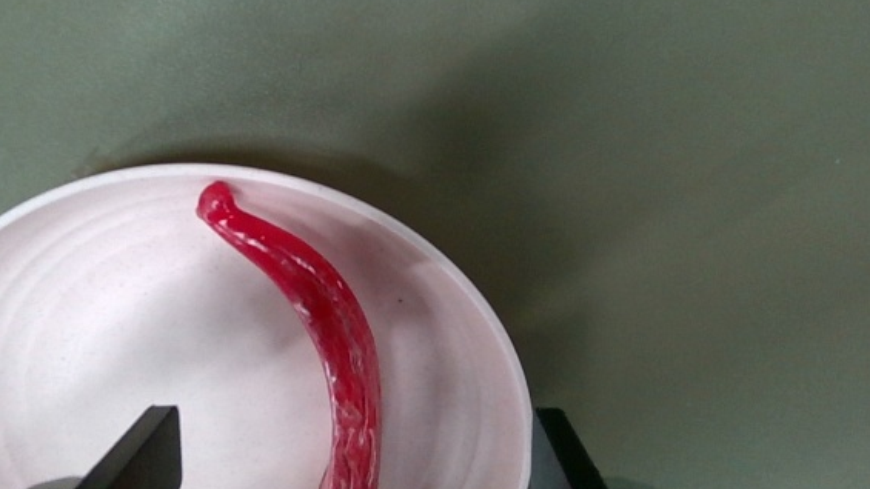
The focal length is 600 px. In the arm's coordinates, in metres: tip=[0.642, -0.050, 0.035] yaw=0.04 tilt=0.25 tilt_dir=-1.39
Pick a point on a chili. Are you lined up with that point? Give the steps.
Chili: pixel (350, 362)
Spot straight below the gripper: (359, 375)
Error right in the picture: about -0.003 m
Error up in the picture: about 0.004 m
Picture right, in the arm's axes = (cos(yaw), sin(yaw)) = (cos(0.04), sin(0.04)) = (0.999, 0.040)
Picture up, in the arm's axes = (-sin(yaw), cos(yaw)) = (-0.040, 0.999)
Move = error right * picture right + error up * picture up = -0.003 * (0.999, 0.040) + 0.004 * (-0.040, 0.999) = (-0.003, 0.004) m
Target = tip + move = (0.642, -0.050) + (-0.003, 0.004) = (0.639, -0.046) m
Length of the move = sqrt((-0.003)^2 + 0.004^2) = 0.005 m
Lined up (within 0.02 m)? 0.005 < 0.02, so yes
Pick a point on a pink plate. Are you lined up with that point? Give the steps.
Pink plate: pixel (39, 312)
Spot straight below the gripper: (359, 375)
Error right in the picture: about -0.100 m
Error up in the picture: about 0.018 m
Picture right, in the arm's axes = (cos(yaw), sin(yaw)) = (cos(0.04), sin(0.04)) = (0.999, 0.040)
Picture up, in the arm's axes = (-sin(yaw), cos(yaw)) = (-0.040, 0.999)
Move = error right * picture right + error up * picture up = -0.100 * (0.999, 0.040) + 0.018 * (-0.040, 0.999) = (-0.101, 0.014) m
Target = tip + move = (0.642, -0.050) + (-0.101, 0.014) = (0.541, -0.036) m
Length of the move = sqrt((-0.101)^2 + 0.014^2) = 0.102 m
Lined up (within 0.02 m)? 0.102 >= 0.02, so no
